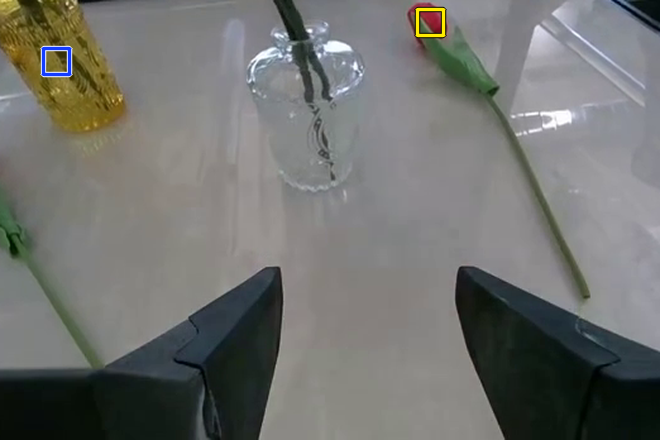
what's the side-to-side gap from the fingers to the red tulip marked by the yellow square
8.4 centimeters to the right
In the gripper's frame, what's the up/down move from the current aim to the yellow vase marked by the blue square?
6.1 centimeters up
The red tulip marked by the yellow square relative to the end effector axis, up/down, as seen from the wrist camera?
9.7 centimeters up
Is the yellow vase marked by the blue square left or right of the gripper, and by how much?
22.2 centimeters to the left
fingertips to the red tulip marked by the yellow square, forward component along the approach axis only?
33.5 centimeters
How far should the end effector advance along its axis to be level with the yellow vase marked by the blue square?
23.6 centimeters
